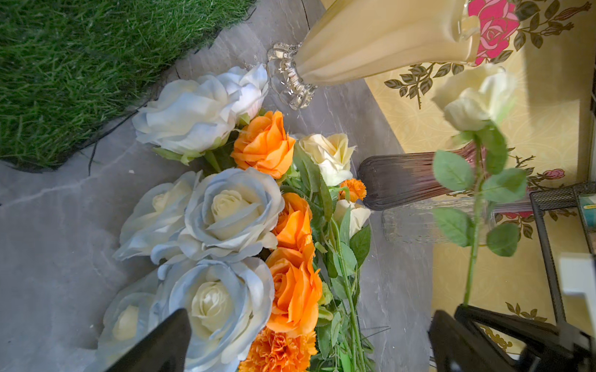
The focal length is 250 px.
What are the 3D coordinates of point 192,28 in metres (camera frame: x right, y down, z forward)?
(-0.104, -0.146, 0.244)

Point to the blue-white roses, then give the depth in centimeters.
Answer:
(219,214), 17.8 centimeters

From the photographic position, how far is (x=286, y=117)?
35.7 cm

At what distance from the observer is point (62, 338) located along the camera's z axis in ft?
0.55

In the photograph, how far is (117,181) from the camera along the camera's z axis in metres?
0.20

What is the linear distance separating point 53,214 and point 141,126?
0.08m

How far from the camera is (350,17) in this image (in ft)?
0.82

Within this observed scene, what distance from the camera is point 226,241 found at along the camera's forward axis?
0.545 feet

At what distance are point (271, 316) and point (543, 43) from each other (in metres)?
0.65

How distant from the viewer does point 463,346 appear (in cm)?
7.3

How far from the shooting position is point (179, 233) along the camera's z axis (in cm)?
17.1

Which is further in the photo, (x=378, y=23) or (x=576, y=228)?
(x=576, y=228)

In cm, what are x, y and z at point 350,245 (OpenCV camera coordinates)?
(6.8, 7.2, 31.2)

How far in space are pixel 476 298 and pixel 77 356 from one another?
885 millimetres

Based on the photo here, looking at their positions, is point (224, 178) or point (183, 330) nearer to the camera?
point (183, 330)

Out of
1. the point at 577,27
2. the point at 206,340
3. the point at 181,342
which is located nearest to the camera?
the point at 181,342

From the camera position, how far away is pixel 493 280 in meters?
0.70

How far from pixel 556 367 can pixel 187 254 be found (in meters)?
0.30
